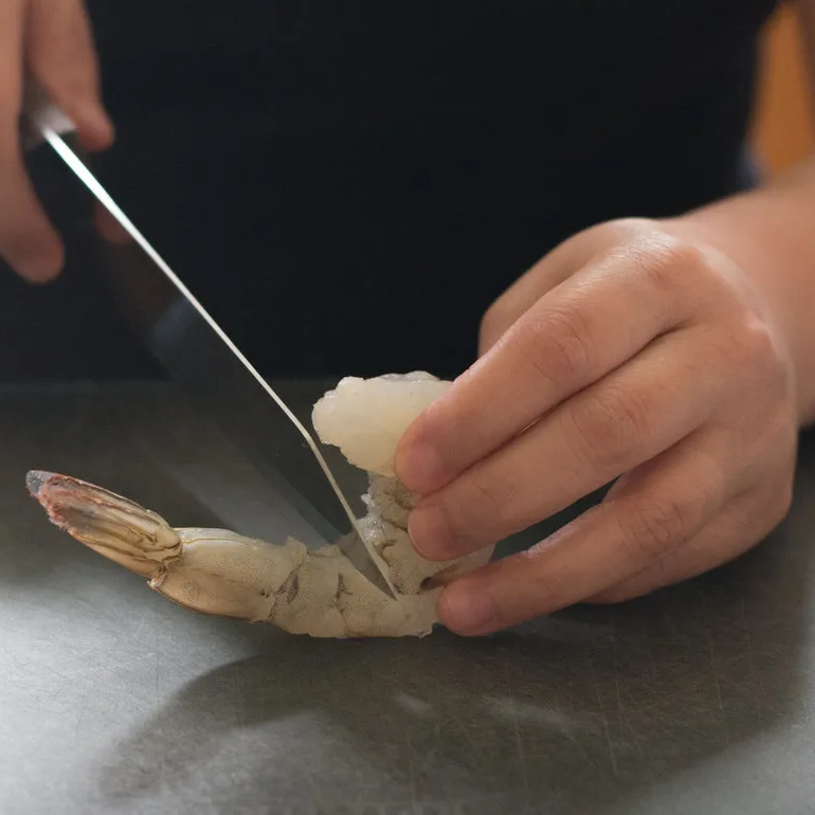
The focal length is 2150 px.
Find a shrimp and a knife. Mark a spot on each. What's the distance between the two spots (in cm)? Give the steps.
Shrimp: pixel (289, 564), depth ≈ 54.5 cm
Knife: pixel (219, 372), depth ≈ 57.6 cm
Gap in the image plane ≈ 5.3 cm
Depth gap = 57.6 − 54.5 = 3.1 cm
Total distance = √(gap in the image plane² + depth gap²) = √(5.3² + 3.1²) = 6.1 cm
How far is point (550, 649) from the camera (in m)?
0.552
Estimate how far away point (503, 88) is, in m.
0.707
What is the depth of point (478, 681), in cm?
53.8
